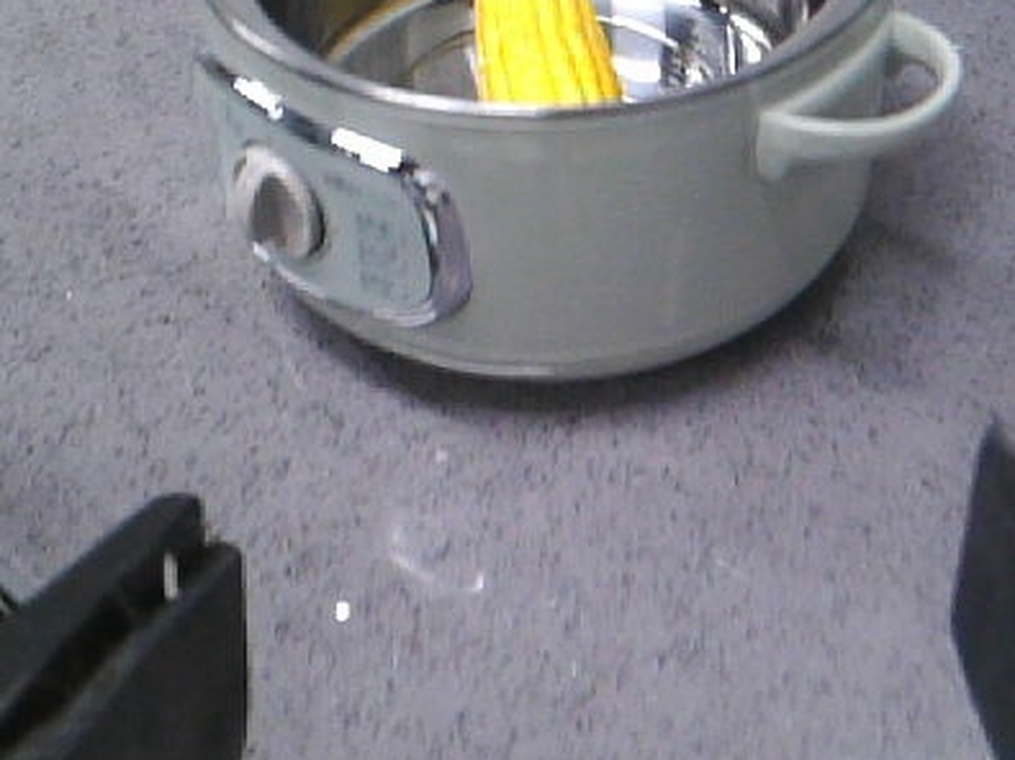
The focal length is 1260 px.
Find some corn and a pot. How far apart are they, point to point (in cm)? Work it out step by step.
Corn: pixel (543, 52), depth: about 44.0 cm
Pot: pixel (486, 240), depth: about 37.6 cm
Difference across the image: about 6.7 cm
Depth difference = 44.0 - 37.6 = 6.4 cm
Total distance = sqrt(difference across the image^2 + depth difference^2) = sqrt(6.7^2 + 6.4^2) = 9.3 cm
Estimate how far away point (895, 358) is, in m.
0.460
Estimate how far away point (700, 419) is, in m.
0.440
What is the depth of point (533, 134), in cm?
35.1
